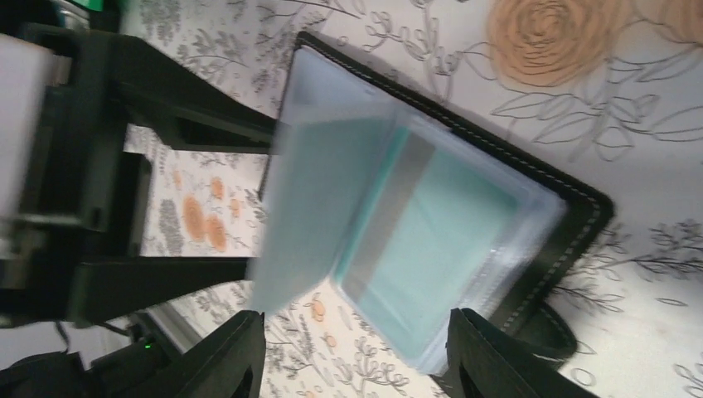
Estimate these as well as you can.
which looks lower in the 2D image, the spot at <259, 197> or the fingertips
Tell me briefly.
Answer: The fingertips are lower in the 2D image.
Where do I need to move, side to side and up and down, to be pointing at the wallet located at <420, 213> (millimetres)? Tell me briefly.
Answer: Move 23 mm right and 8 mm up to align with the wallet located at <420, 213>.
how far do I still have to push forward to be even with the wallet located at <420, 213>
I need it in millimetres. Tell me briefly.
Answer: Close to 52 mm.
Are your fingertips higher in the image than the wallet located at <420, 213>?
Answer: No.
